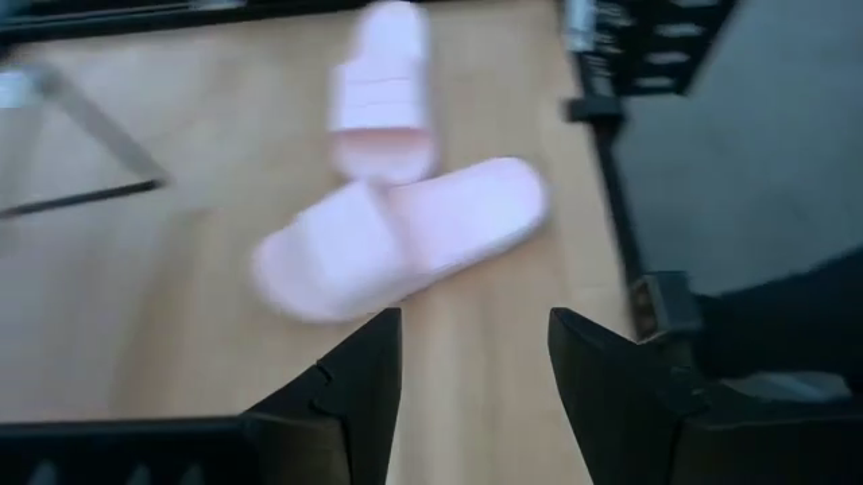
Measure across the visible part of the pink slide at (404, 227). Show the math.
True span ≈ 25.2 cm
Endpoints: (263, 294), (530, 168)
Span in pixels = √((530 − 263)² + (294 − 168)²) = 295 px
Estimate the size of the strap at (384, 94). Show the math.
True span ≈ 9.1 cm
Endpoints: (333, 94), (424, 94)
Span in pixels = 424 − 333 = 91 px
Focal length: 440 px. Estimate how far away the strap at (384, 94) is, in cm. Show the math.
Distance = focal length × true span / span in pixels = 440 × 9.1 / 91 = 44.0 cm
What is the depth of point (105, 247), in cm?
42.0
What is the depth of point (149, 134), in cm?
48.8
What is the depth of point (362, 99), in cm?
42.5
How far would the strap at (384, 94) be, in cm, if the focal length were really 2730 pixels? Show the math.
Distance = focal length × true span / span in pixels = 2730 × 9.1 / 91 = 273.0 cm
